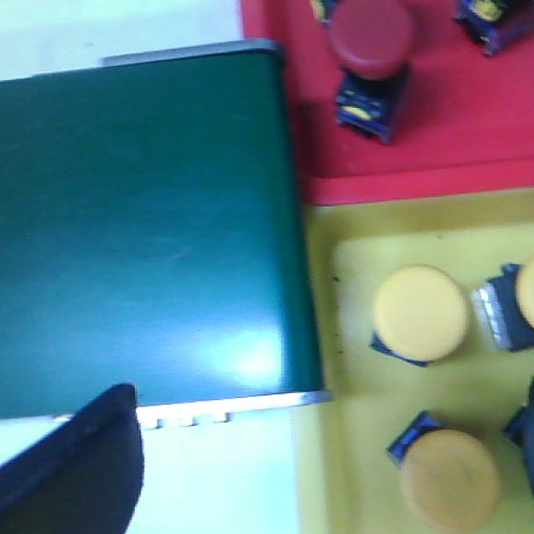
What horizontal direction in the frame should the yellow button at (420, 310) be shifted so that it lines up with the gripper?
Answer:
Left.
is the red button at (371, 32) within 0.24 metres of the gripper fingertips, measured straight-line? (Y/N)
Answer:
Y.
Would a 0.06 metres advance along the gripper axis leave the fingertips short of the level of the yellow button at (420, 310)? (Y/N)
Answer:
Y.
